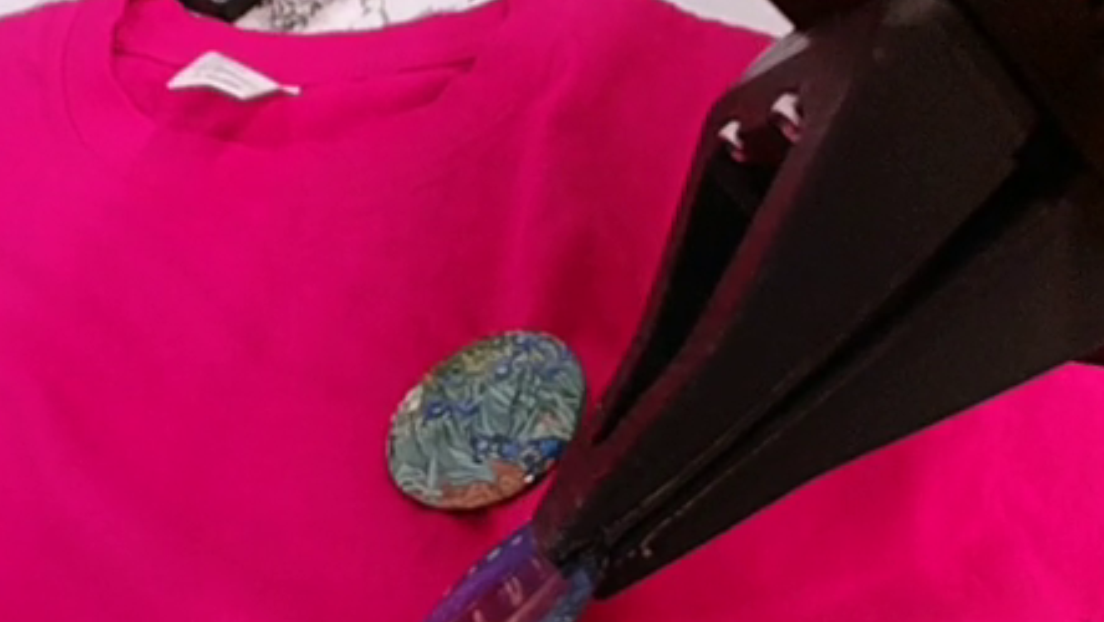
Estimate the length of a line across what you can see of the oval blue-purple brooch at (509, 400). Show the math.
Real size: about 4.3 cm
Edges: (413, 497), (565, 346)
Apparent size = sqrt((565 - 413)^2 + (497 - 346)^2) = 214 px
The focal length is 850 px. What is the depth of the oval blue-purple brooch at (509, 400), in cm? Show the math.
Distance = focal length * real size / apparent size = 850 * 4.3 / 214 = 17.1 cm
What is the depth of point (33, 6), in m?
0.280
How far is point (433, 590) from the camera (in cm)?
16.1
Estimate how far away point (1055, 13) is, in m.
0.077
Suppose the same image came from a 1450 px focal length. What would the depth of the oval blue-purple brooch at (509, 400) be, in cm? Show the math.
Distance = focal length * real size / apparent size = 1450 * 4.3 / 214 = 29.1 cm
